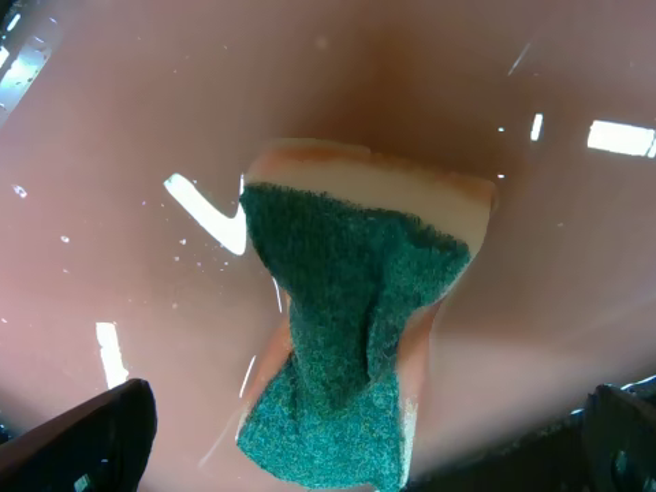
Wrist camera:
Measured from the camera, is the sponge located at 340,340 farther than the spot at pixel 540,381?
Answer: No
